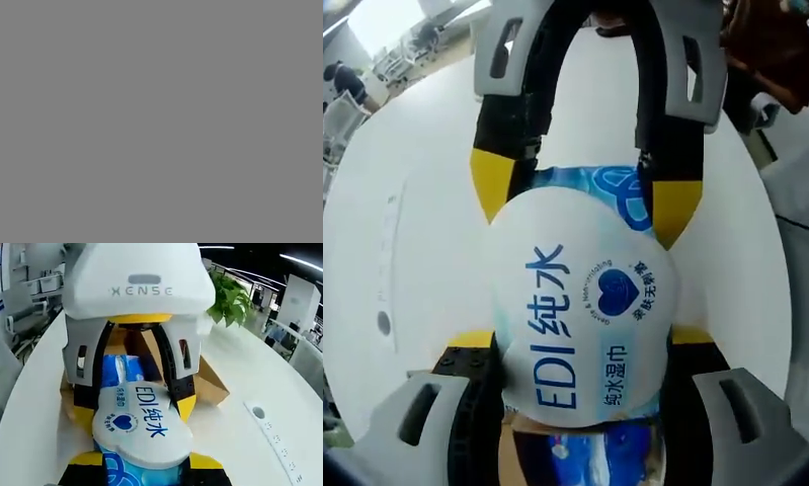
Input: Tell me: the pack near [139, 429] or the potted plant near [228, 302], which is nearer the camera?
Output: Closer: the pack
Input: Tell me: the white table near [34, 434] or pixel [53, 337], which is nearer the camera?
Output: Closer: the white table near [34, 434]
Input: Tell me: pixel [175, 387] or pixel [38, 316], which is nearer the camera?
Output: Closer: pixel [175, 387]
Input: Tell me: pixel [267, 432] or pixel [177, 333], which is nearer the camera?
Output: Closer: pixel [177, 333]
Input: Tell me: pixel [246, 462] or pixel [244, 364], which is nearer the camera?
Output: Closer: pixel [246, 462]
